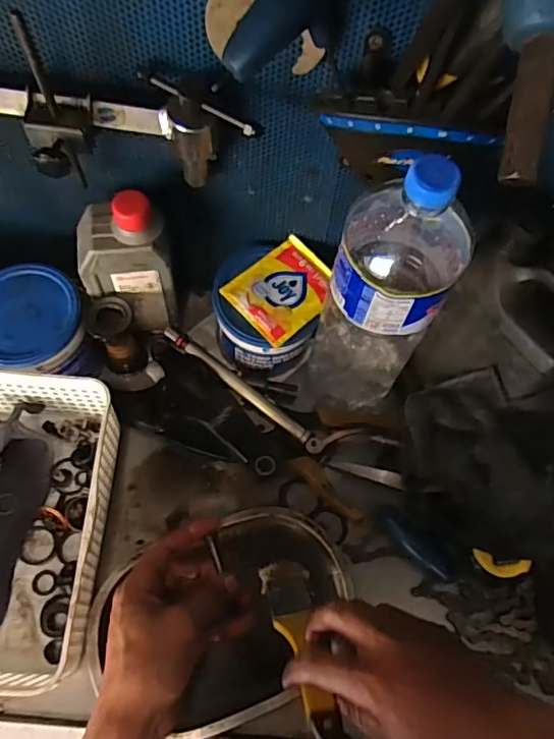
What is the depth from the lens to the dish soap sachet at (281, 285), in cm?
54.5
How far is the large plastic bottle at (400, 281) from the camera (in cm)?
47.4
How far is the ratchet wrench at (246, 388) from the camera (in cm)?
57.0
